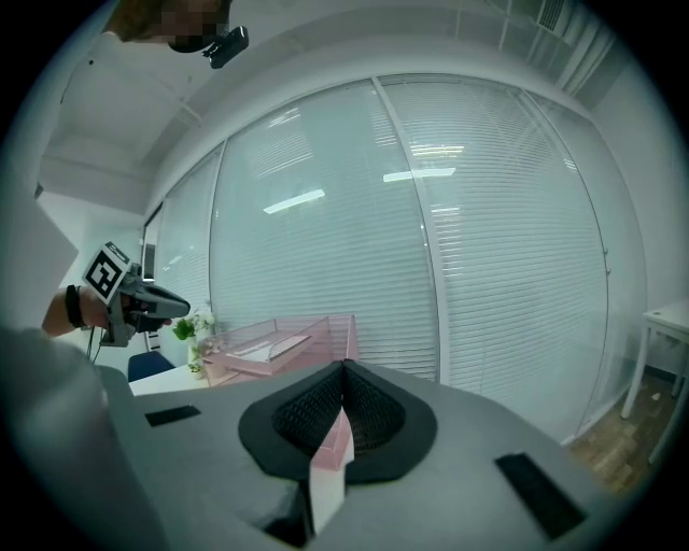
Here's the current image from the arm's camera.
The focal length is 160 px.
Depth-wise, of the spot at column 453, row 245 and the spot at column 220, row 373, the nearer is the spot at column 453, row 245.
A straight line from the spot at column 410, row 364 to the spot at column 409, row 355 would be 33 mm long.
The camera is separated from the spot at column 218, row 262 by 756 mm.
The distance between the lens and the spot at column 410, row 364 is 502 mm.
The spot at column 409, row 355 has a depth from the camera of 505 mm.
